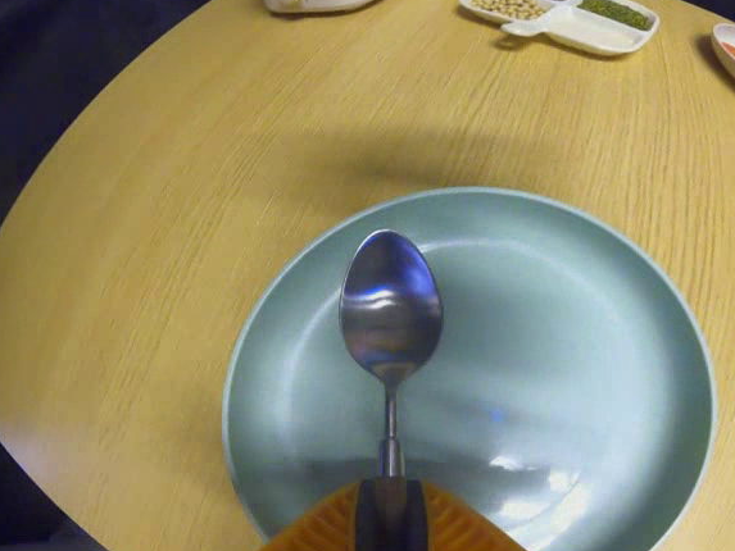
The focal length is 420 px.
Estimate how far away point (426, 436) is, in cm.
17.4
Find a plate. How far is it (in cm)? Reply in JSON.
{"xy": [559, 400], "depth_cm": 16.8}
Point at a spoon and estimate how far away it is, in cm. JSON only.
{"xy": [389, 291], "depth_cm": 17.0}
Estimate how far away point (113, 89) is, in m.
0.341
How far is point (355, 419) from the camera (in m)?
0.180
